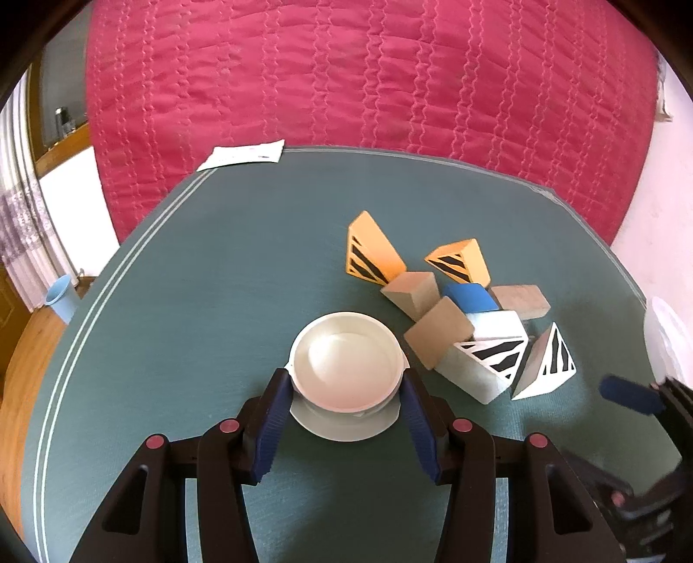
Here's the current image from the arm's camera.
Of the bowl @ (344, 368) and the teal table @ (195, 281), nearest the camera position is the bowl.
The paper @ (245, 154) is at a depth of 40 cm.
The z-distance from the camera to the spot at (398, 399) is 12 cm.
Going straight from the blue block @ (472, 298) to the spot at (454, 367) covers 5 cm.
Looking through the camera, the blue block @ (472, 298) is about 16 cm away.
